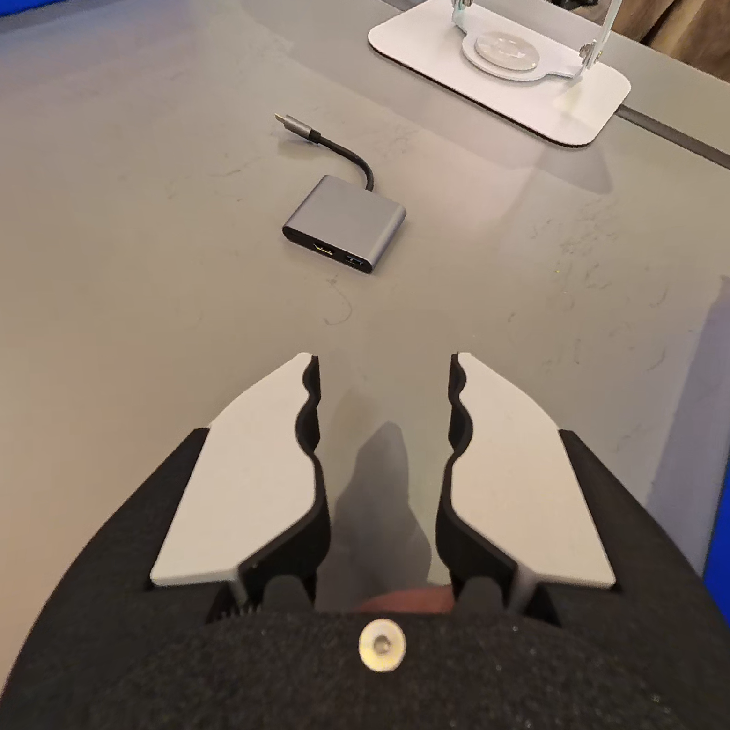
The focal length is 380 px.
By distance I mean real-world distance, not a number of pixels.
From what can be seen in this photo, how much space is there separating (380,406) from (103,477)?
11.9 centimetres

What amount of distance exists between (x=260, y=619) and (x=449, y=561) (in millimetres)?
39

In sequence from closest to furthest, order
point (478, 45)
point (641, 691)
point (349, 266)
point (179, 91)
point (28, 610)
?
point (641, 691) → point (28, 610) → point (349, 266) → point (179, 91) → point (478, 45)

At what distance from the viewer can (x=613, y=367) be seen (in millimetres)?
206

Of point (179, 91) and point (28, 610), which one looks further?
point (179, 91)

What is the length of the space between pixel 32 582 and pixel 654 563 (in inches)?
7.43

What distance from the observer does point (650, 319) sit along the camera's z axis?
226 millimetres

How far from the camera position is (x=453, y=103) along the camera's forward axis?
32.7cm

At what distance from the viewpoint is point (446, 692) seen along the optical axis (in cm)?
4.2

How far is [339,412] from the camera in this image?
0.18 meters

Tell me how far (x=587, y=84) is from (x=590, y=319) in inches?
11.28

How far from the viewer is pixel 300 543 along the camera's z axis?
0.224 ft

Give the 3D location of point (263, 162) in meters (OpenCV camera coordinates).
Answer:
(-0.066, -0.133, 0.265)

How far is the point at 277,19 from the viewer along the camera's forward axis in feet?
1.20

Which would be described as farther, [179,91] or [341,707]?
[179,91]

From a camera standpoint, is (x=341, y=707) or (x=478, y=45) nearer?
(x=341, y=707)

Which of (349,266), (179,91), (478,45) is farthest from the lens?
(478,45)

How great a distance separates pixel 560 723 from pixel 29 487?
19.0 centimetres

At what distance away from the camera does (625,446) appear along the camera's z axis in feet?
0.59

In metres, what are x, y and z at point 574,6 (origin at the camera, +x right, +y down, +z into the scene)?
(1.347, -2.263, 2.454)

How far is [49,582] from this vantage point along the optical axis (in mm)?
137

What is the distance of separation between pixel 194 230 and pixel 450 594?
0.754ft

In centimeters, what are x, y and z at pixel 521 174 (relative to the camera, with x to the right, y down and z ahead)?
(12.1, -14.3, 28.8)
